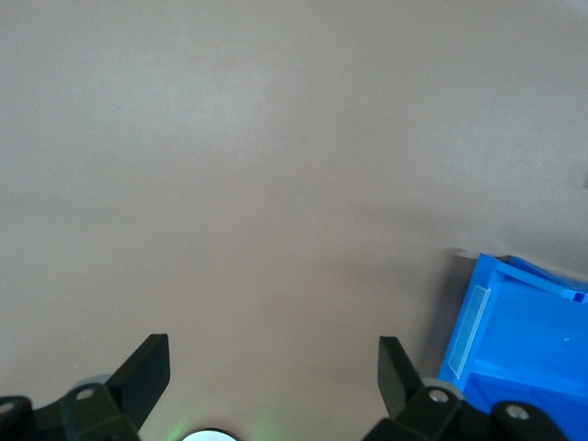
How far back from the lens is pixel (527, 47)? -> 521 millimetres
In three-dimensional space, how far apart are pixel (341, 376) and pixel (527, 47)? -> 609 millimetres
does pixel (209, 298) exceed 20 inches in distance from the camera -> yep
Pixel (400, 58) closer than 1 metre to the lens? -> yep
